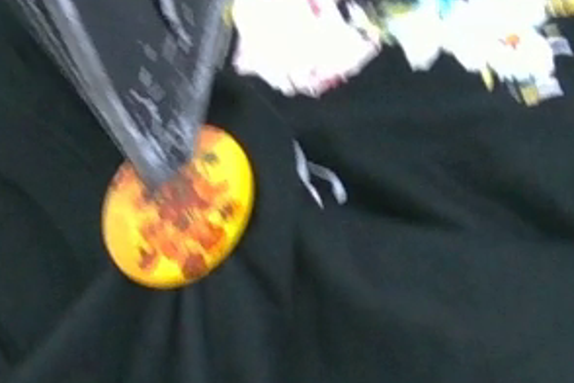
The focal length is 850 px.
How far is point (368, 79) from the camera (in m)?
0.306
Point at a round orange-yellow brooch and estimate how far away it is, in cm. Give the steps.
Location: (178, 206)
Endpoints: (108, 247), (254, 178)
Span in the image = sqrt((254 - 108)**2 + (247 - 178)**2) = 161 px
True span ~ 4.5 cm
Distance from the camera = focal length * true span / span in the image = 850 * 4.5 / 161 = 23.8 cm
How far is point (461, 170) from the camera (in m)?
0.290
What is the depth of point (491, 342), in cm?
26.2
